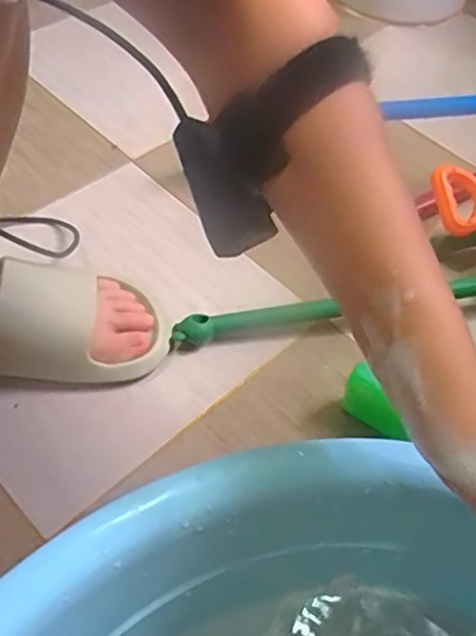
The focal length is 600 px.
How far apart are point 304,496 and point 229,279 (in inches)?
12.78

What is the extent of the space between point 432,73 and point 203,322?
0.714m

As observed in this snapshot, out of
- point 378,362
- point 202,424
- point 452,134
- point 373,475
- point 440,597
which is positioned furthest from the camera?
point 452,134

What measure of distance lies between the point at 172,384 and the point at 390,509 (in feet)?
0.853

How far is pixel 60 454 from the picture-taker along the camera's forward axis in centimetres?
50.7

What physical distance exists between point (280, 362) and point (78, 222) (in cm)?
26.5

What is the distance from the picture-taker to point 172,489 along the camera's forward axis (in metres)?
0.303

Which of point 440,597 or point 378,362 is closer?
point 378,362

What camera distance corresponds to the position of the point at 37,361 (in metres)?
0.521

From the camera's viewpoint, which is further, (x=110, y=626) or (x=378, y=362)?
(x=110, y=626)

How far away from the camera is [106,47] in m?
0.769

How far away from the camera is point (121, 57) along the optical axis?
758 mm

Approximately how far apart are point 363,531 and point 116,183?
49.1cm

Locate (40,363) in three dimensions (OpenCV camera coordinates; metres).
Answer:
(-0.157, 0.038, 0.522)

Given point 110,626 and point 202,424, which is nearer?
point 110,626

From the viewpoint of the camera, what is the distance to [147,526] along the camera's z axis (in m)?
0.296

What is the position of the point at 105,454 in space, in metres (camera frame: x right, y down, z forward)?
(-0.102, 0.111, 0.502)

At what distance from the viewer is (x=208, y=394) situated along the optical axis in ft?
1.719

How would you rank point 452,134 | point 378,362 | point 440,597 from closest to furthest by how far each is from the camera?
point 378,362
point 440,597
point 452,134

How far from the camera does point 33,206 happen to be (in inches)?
26.31

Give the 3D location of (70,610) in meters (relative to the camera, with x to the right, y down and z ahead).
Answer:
(-0.074, 0.134, 0.287)

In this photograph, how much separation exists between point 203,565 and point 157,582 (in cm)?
2.4

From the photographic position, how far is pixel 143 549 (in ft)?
0.967
